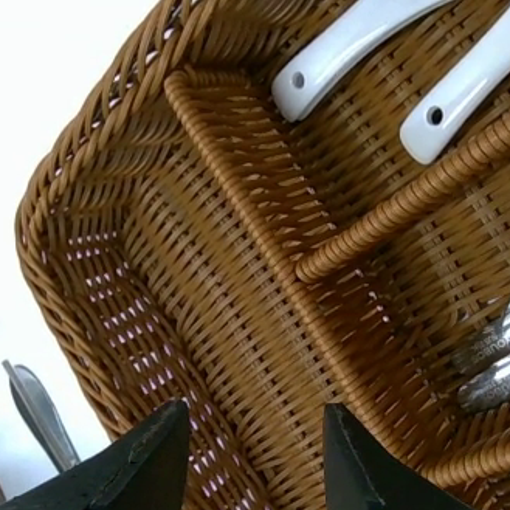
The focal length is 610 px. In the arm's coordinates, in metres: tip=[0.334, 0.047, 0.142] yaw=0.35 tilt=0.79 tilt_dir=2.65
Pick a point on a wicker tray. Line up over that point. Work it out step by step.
Wicker tray: pixel (268, 326)
Where the gripper would land: (431, 307)
Offset right in the image ≈ -0.077 m
Offset up in the image ≈ -0.020 m
Image right, in the arm's axes = (cos(yaw), sin(yaw)) = (cos(0.35), sin(0.35)) = (0.939, 0.343)
Image up, in the arm's axes = (-sin(yaw), cos(yaw)) = (-0.343, 0.939)
Move = offset right × image right + offset up × image up = -0.077 × (0.939, 0.343) + (-0.020) × (-0.343, 0.939) = (-0.065, -0.045) m
Target = tip + move = (0.334, 0.047) + (-0.065, -0.045) = (0.269, 0.002) m
Length of the move = √((-0.065)² + (-0.045)²) = 0.079 m
Lined up before the move (within 0.02 m)? 0.079 ≥ 0.02, so no
